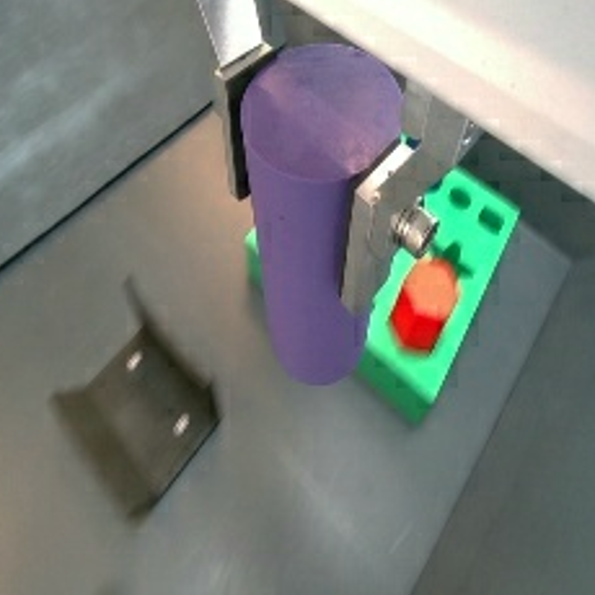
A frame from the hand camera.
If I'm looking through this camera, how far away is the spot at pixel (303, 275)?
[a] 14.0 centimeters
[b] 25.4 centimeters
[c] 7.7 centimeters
[a] 14.0 centimeters

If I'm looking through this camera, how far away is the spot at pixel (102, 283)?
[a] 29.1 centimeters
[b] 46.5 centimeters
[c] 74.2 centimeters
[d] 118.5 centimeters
[b] 46.5 centimeters

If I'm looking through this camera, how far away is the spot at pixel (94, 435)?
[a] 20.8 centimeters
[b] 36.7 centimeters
[b] 36.7 centimeters

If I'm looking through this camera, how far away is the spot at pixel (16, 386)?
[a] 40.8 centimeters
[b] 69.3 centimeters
[a] 40.8 centimeters

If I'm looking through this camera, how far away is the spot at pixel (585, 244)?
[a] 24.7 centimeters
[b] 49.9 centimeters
[b] 49.9 centimeters

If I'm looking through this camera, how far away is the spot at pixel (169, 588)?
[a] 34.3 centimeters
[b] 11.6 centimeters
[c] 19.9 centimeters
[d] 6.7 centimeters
[a] 34.3 centimeters

